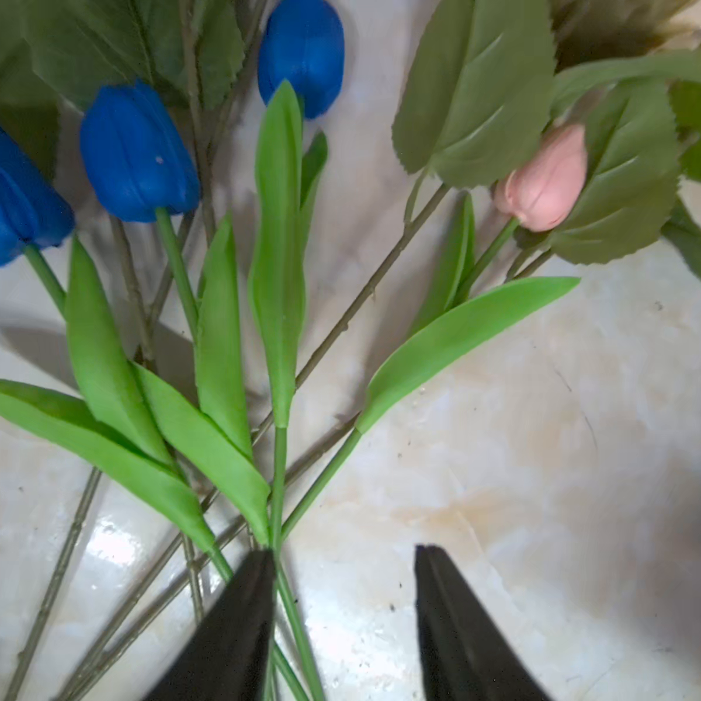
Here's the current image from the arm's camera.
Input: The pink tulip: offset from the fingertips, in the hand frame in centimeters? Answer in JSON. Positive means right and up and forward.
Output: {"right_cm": 8.7, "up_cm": 6.6, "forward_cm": 12.3}
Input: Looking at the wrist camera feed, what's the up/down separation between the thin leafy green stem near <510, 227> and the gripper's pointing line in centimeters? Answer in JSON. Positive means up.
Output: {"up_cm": 5.0}
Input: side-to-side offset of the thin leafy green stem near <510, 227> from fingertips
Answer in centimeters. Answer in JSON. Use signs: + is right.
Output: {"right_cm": 8.0}
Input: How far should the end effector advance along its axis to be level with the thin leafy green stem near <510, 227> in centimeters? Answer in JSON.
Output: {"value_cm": 12.9}
